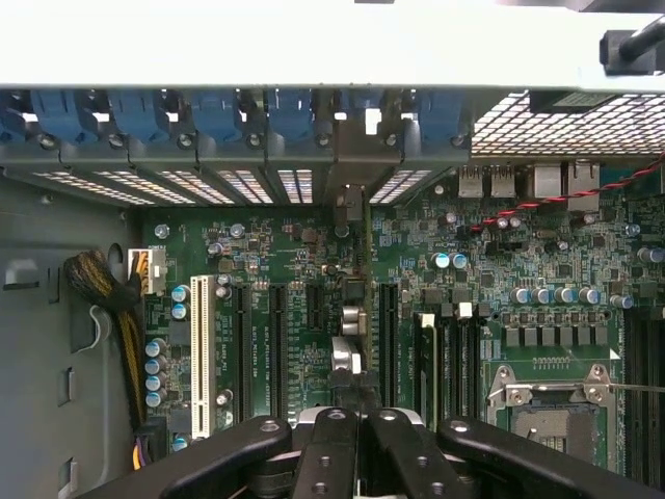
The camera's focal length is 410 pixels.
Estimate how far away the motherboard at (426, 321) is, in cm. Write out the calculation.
Actual span: about 28.1 cm
Endpoints: (144, 312), (642, 329)
Span in the image = sqrt((642 - 144)^2 + (329 - 312)^2) = 498 px
Depth = focal length * actual span / span in the image = 410 * 28.1 / 498 = 23.1 cm
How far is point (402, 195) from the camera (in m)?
0.198
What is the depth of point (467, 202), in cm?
23.1
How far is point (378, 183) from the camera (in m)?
0.158
